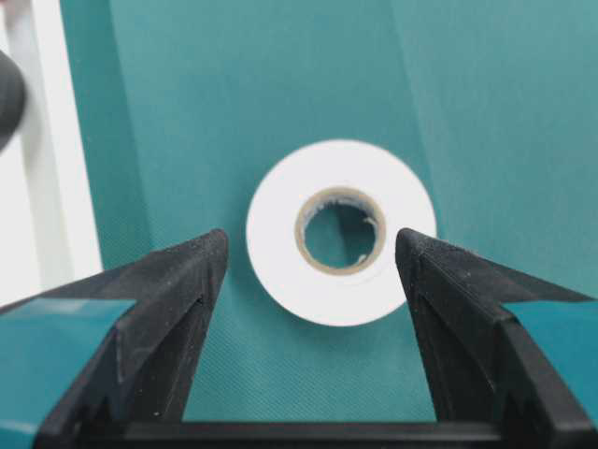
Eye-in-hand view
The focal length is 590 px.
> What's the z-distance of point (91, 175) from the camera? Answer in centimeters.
About 27.0 centimeters
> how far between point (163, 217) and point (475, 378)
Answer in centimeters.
About 17.2 centimeters
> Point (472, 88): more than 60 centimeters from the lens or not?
No
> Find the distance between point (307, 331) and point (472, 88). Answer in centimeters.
About 13.0 centimeters
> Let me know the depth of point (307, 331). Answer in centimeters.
About 24.9 centimeters
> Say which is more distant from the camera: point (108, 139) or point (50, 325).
Point (108, 139)
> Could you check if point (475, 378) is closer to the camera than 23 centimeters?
Yes
